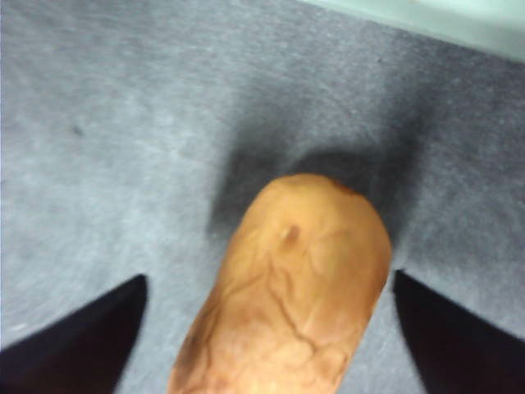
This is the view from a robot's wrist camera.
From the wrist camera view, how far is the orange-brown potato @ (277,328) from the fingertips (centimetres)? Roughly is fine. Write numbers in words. Three centimetres.
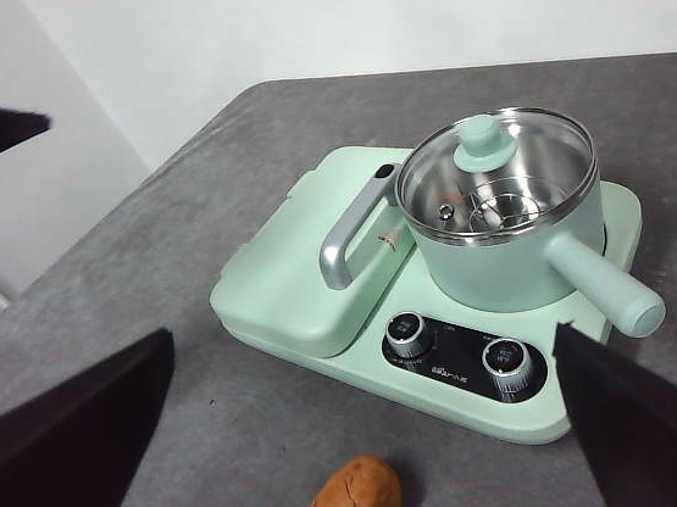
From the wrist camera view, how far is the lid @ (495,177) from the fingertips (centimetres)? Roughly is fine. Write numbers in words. Thirty-three centimetres.
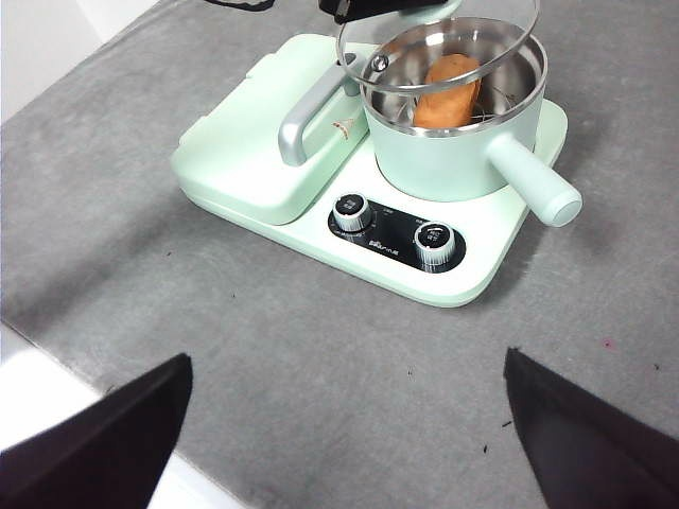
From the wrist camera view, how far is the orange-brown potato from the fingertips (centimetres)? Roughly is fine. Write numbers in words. Thirty-three centimetres.
